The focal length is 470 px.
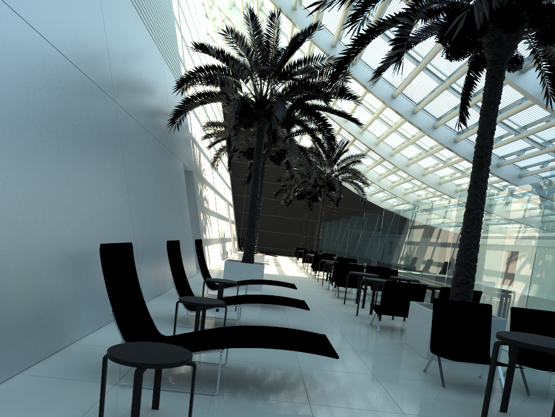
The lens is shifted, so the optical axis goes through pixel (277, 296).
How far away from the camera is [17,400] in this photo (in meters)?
3.39

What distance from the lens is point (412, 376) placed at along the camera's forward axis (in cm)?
534

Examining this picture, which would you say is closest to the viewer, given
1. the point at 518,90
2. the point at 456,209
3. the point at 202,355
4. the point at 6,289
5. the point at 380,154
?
the point at 6,289

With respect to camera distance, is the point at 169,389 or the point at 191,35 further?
the point at 191,35

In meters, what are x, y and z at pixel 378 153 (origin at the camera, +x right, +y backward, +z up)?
(5.08, -23.74, 7.18)

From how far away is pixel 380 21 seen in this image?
700 centimetres

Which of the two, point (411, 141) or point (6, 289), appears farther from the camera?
point (411, 141)

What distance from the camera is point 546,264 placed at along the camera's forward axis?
20.2 feet

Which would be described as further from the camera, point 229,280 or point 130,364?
point 229,280

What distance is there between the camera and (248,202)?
119ft

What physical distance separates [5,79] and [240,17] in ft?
71.5

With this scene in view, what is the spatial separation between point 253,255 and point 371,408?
8567 millimetres

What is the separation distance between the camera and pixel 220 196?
2524 cm

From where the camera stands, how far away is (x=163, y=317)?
7.04 meters

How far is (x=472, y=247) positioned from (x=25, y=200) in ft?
18.1

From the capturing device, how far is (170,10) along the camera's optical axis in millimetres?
14540

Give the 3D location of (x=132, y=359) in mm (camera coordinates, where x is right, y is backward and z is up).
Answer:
(-905, -2951, -390)

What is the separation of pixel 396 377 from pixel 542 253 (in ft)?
8.97

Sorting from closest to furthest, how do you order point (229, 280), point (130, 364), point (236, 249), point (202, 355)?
point (130, 364) < point (202, 355) < point (229, 280) < point (236, 249)

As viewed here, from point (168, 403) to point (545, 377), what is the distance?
488 cm

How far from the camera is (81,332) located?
529cm

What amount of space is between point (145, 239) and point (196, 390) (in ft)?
16.9

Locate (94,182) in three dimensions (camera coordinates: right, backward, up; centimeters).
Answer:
(-241, -623, 151)
